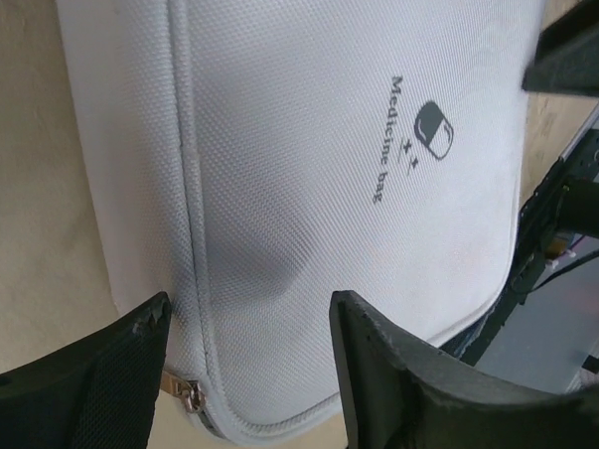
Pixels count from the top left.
<question>Tell me how far into the scene the spot at pixel (406,111) sits, measured from the camera. Use millimetres. No need to be exact. Reply in plain English.</question>
<answer>The distance between the lens and the spot at pixel (406,111) is 175 mm.</answer>
<question>Is the spot at pixel (512,342) or the spot at pixel (488,306) the nearer one? Reply in plain English.</question>
<answer>Looking at the spot at pixel (512,342) and the spot at pixel (488,306), the camera sits closer to the spot at pixel (488,306).</answer>
<question>please estimate depth for the spot at pixel (78,296)
Use millimetres. No need to be exact. Reply in plain English.</question>
<answer>The spot at pixel (78,296) appears at a camera distance of 206 mm.</answer>
<question>Compared with the spot at pixel (538,191), is the spot at pixel (348,140) farther from the camera? Reply YES or NO.</question>
<answer>NO</answer>
